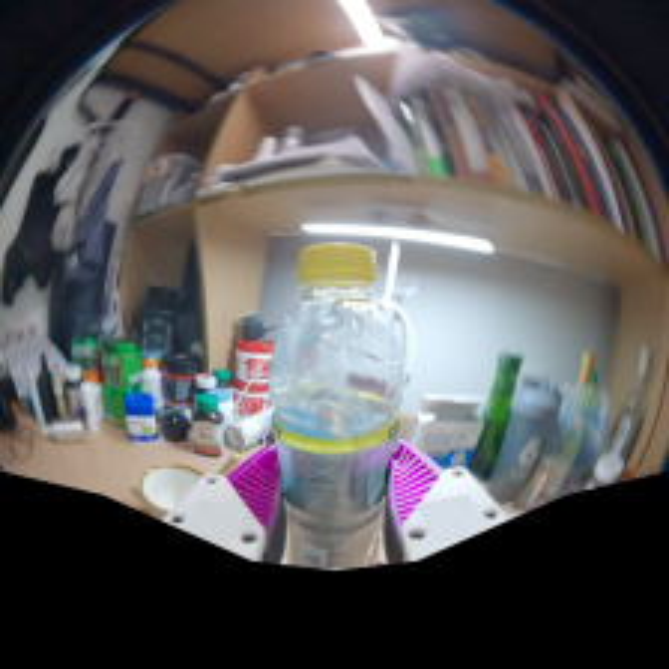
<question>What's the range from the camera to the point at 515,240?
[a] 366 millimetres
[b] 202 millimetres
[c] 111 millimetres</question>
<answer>a</answer>
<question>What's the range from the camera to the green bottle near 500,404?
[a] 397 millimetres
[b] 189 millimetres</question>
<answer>a</answer>
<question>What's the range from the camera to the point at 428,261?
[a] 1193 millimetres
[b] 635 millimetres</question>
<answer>b</answer>
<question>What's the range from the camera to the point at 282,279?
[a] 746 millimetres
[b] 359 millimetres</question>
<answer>a</answer>
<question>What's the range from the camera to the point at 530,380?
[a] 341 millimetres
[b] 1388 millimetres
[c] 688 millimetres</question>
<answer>a</answer>
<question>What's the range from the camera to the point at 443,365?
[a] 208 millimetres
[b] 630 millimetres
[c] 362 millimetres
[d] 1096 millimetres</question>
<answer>b</answer>
